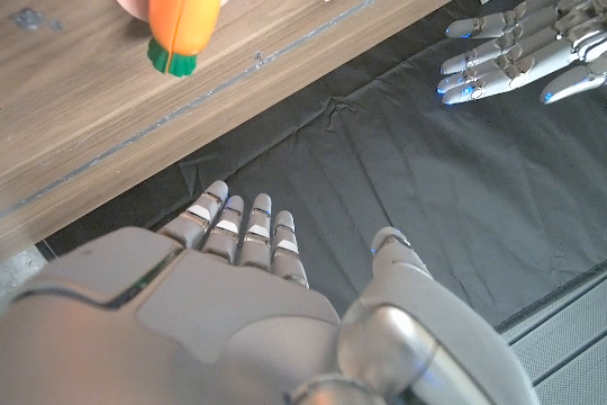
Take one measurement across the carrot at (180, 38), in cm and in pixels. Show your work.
Physical size ≈ 3.4 cm
Endpoints: (152, 37), (209, 39)
Size in the image = √((209 − 152)² + (39 − 37)²) = 57 px
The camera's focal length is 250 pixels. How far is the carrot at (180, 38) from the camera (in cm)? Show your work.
Depth = focal length × physical size ÷ size in the image = 250 × 3.4 ÷ 57 = 14.9 cm
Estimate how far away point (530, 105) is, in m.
0.638
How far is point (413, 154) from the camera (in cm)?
63.2
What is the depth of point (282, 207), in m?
0.630
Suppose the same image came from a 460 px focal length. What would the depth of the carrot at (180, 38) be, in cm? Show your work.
Depth = focal length × physical size ÷ size in the image = 460 × 3.4 ÷ 57 = 27.4 cm
